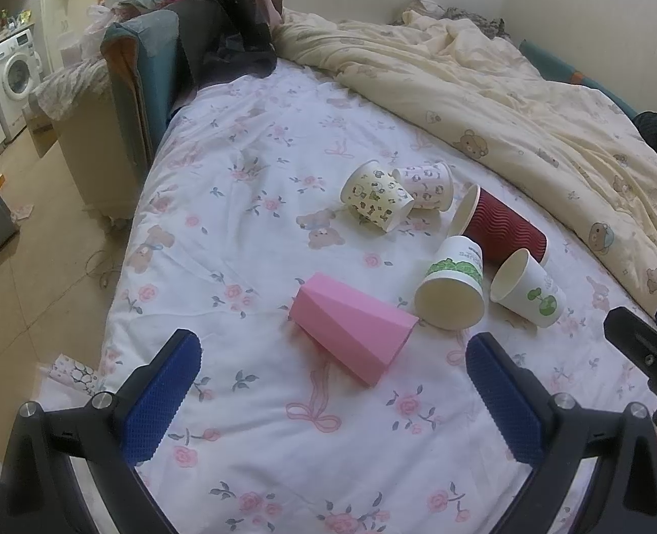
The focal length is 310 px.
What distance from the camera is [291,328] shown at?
279mm

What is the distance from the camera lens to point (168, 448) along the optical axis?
18.8cm

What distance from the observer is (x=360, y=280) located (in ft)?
1.079

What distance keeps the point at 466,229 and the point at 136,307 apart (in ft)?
1.170

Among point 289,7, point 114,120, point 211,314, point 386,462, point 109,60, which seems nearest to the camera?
point 386,462

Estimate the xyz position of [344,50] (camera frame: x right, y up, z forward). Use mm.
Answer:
(38, 532, 636)

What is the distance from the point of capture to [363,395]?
253mm

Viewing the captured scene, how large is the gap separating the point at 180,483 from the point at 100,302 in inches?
32.67

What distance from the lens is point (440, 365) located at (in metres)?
0.277

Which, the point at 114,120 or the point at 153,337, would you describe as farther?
the point at 114,120

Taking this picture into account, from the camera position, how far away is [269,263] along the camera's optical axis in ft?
1.071

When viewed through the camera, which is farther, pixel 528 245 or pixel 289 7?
pixel 289 7

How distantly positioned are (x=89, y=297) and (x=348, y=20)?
4.828ft

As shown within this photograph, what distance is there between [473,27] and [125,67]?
4.130 ft

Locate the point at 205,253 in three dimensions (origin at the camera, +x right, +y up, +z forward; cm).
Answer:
(-13.0, 1.3, 31.2)

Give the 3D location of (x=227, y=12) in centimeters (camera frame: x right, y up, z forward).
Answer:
(-34.1, 83.3, 73.8)

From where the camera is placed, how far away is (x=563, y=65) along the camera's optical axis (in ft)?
2.765

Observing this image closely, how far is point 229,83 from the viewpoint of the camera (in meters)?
0.567

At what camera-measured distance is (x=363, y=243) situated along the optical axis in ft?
1.193

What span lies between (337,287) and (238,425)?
0.468ft

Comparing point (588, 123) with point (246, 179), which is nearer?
point (246, 179)

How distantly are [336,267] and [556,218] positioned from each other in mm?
406

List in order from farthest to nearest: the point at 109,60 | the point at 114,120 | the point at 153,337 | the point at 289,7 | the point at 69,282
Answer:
the point at 289,7
the point at 69,282
the point at 114,120
the point at 109,60
the point at 153,337
